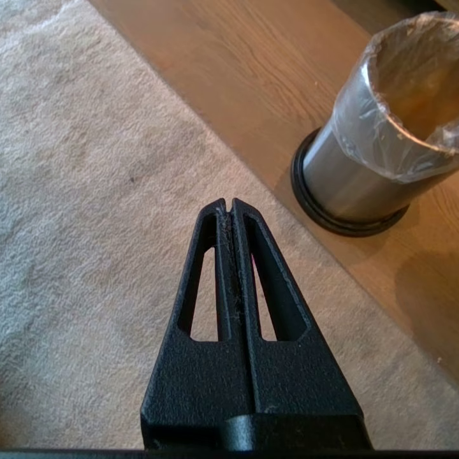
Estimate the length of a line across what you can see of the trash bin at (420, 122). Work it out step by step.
Actual size ≈ 18.3 cm
Endpoints: (366, 49), (456, 170)
Size in pixels = sqrt((456 - 366)^2 + (170 - 49)^2) = 151 px
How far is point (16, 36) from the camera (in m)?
0.878
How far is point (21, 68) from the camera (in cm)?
85.5
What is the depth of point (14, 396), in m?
0.677
